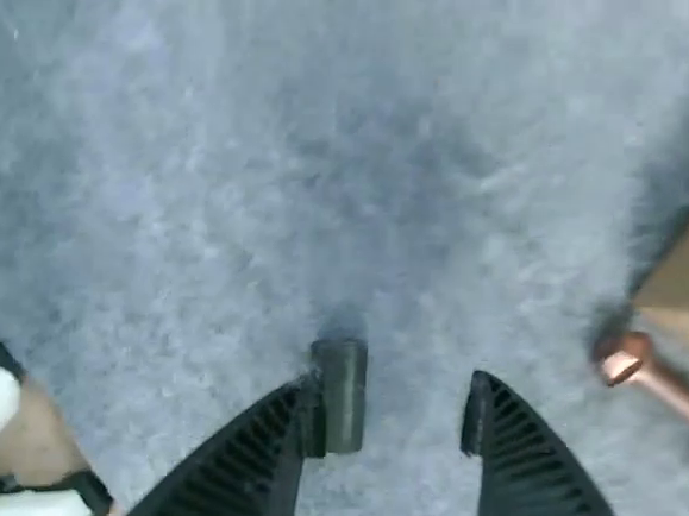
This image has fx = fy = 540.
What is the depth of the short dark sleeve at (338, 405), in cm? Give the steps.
Real span ≈ 3.6 cm
Edges: (338, 453), (339, 339)
Apparent span = √((339 − 338)² + (453 − 339)²) = 114 px
Distance from the camera = focal length × real span ÷ apparent span = 540 × 3.6 ÷ 114 = 17.1 cm
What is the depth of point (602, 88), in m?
0.18
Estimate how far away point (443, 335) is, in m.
0.18
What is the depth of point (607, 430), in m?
0.18
